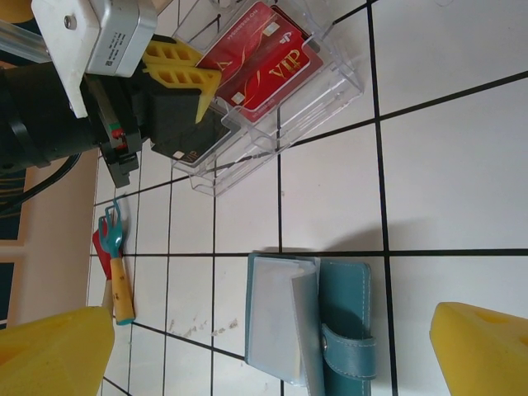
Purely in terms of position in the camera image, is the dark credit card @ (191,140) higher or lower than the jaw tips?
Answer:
higher
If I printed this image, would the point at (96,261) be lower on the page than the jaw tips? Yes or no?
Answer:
no
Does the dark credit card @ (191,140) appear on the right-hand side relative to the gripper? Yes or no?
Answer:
no
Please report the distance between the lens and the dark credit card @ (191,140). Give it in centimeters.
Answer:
32.6 cm
